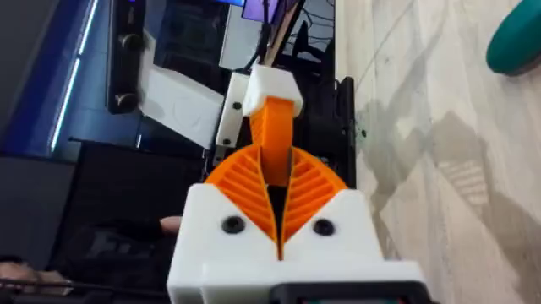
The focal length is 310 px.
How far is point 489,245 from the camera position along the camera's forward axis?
0.22 meters

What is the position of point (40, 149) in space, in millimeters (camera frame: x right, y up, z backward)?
(-1566, -15, -2076)

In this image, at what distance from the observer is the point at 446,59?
29.3 centimetres

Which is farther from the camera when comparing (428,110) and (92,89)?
(92,89)

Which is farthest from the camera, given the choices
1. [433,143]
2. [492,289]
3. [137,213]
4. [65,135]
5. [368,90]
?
[65,135]

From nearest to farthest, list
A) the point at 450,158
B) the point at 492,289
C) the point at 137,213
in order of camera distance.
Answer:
the point at 492,289
the point at 450,158
the point at 137,213

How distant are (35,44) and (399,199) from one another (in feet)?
8.24

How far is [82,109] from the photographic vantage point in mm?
2435

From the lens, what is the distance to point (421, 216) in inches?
11.42

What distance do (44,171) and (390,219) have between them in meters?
1.94

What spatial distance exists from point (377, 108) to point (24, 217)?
1.89m

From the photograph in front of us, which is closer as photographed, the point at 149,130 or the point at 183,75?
the point at 183,75

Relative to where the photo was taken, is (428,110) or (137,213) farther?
(137,213)

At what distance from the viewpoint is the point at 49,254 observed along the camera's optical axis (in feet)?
5.12

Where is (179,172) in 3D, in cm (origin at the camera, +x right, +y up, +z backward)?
(-52.5, -14.0, -172.1)

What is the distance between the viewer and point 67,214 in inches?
61.05

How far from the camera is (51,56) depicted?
7.236 ft

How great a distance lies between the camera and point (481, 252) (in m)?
0.22

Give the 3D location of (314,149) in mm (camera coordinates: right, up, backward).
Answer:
(58, -2, -443)

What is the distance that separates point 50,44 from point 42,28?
0.15 m

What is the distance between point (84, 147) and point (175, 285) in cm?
186.0

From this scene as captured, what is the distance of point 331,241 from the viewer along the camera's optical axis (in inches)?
5.25

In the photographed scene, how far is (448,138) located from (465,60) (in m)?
0.07
